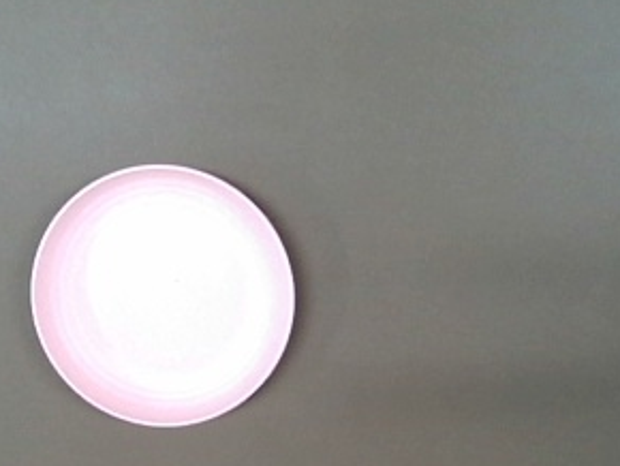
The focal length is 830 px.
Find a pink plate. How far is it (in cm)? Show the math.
Pixel: (161, 281)
Edges: (69, 202), (255, 387)
Size in the image = sqrt((255 - 69)**2 + (387 - 202)**2) = 262 px
Real size ~ 19.7 cm
Depth = focal length * real size / size in the image = 830 * 19.7 / 262 = 62.4 cm
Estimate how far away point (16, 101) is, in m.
0.616
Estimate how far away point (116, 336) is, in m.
0.648
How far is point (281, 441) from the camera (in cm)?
66.6
